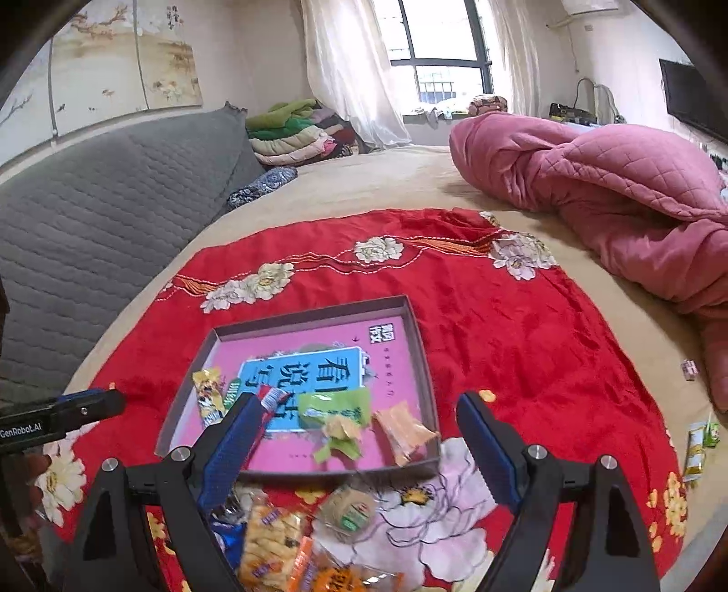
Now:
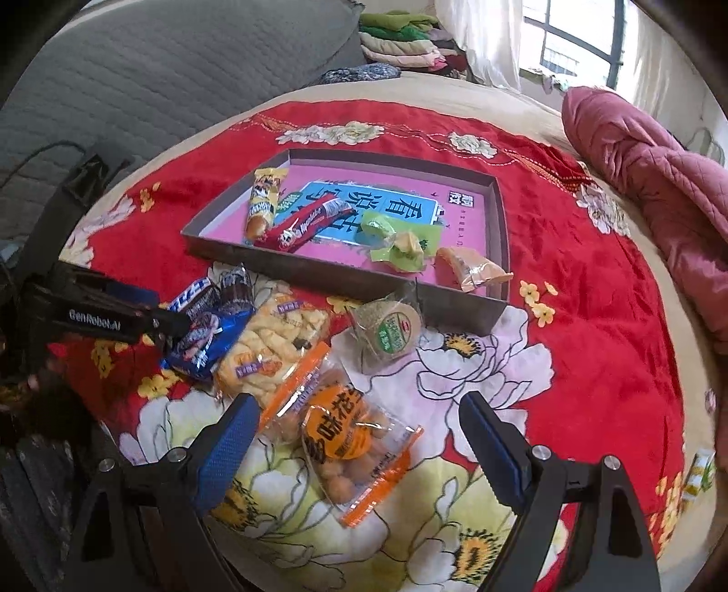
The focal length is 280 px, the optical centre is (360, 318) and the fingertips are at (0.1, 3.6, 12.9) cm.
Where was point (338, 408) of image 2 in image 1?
[334, 584]
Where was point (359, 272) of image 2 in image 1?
[311, 476]
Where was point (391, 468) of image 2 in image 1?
out of view
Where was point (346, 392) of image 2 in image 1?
[335, 573]
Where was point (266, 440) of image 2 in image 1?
out of view
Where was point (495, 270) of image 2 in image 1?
[422, 434]
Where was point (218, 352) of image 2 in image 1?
[234, 563]
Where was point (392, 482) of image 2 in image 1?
out of view
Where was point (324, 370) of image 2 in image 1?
[315, 557]
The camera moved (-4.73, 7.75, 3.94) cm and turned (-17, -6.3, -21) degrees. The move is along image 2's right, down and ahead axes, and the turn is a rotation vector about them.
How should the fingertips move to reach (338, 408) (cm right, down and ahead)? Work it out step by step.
Same point in image 1: (334, 584)
Lens distortion: too large to triangulate
Depth by eye ≈ 13.8 cm
Right of the camera ≈ -1.1 cm
Down from the camera ≈ 4.6 cm
From the fingertips = (right, down, depth) − fingertips = (-1.1, 4.6, 13.8) − (0.1, 3.6, 12.9) = (-1.2, 1.0, 0.9) cm
If I closed now, would that point be between the fingertips? maybe
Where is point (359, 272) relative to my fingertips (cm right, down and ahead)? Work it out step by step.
Same point in image 1: (311, 476)
Lens distortion: too large to triangulate
Depth by eye ≈ 19.0 cm
Right of the camera = (x − centre x) × depth ÷ focal length = (359 − 360) × 19.0 ÷ 280 = -0.1 cm
Down from the camera = (y − centre y) × depth ÷ focal length = (272 − 318) × 19.0 ÷ 280 = -3.1 cm
From the fingertips = (right, down, depth) − fingertips = (-0.1, -3.1, 19.0) − (0.1, 3.6, 12.9) = (-0.2, -6.7, 6.1) cm
If I closed now, would that point be between the fingertips? no
